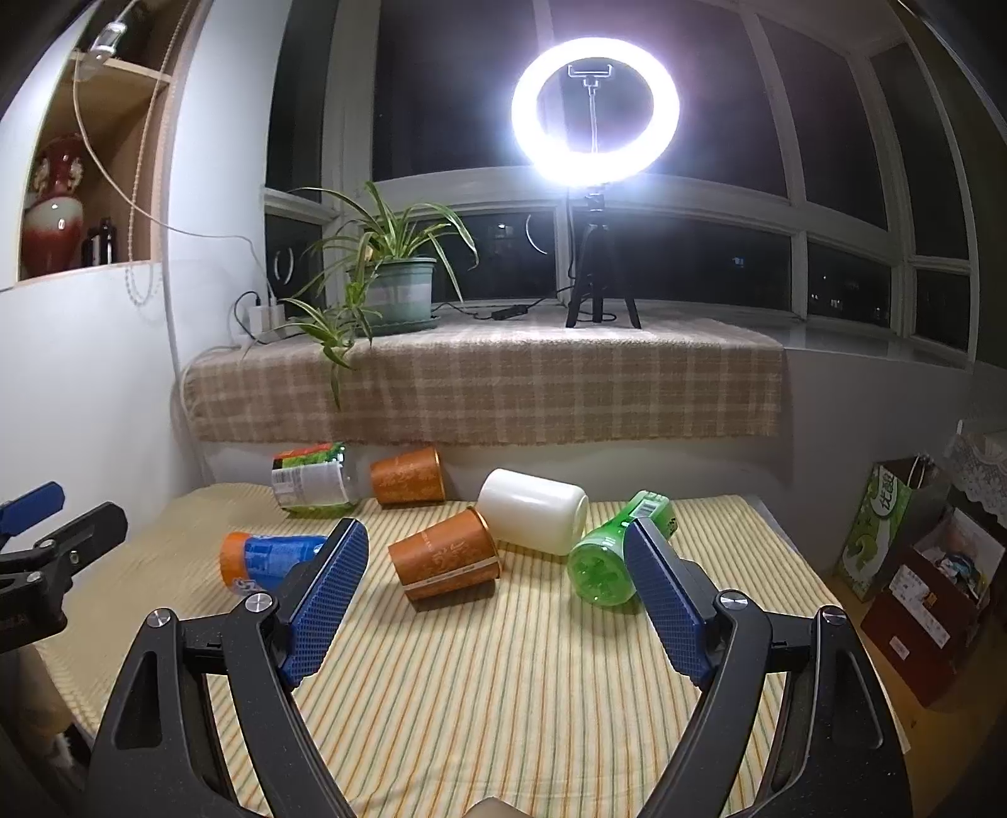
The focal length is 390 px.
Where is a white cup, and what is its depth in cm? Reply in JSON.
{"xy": [533, 512], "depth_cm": 34.7}
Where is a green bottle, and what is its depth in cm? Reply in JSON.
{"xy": [599, 575], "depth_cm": 28.6}
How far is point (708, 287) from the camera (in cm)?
110.1
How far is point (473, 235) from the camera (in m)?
1.13
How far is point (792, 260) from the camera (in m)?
1.01
